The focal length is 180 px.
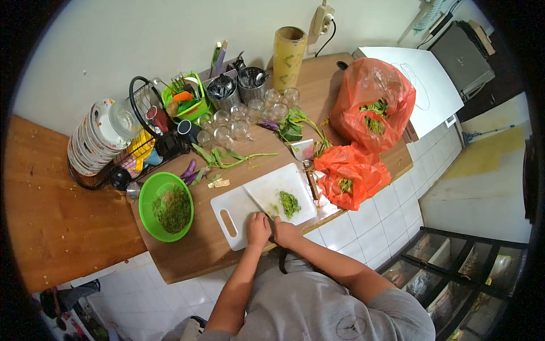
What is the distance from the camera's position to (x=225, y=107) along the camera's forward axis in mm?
613

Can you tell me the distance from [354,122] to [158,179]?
800 mm

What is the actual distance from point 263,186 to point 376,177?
0.438m

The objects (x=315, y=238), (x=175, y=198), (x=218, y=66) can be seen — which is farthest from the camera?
(x=315, y=238)

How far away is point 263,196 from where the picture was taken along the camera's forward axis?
0.666 m

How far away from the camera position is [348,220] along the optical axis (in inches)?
53.24

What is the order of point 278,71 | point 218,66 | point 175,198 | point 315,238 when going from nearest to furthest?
point 218,66
point 278,71
point 175,198
point 315,238

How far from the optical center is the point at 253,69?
23.48 inches

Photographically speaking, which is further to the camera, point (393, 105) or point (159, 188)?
point (159, 188)

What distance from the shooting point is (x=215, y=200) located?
66.7 centimetres

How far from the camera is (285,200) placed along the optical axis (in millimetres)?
656

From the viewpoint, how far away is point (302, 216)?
0.659 m

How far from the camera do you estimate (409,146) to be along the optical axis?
56.43 inches

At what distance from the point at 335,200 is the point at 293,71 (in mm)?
518

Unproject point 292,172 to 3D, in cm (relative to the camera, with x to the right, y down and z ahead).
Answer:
(8.3, -2.5, 67.1)

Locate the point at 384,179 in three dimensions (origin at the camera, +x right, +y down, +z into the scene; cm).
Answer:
(44.4, 0.0, 57.9)

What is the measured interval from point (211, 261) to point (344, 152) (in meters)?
0.670

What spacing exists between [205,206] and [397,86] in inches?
37.05

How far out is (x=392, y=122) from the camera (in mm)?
576

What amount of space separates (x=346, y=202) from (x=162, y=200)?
0.752 metres

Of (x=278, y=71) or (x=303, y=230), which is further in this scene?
(x=303, y=230)

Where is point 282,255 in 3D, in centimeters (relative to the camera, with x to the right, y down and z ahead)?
(4.2, 26.1, 56.0)

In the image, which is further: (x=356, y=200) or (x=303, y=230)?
(x=303, y=230)
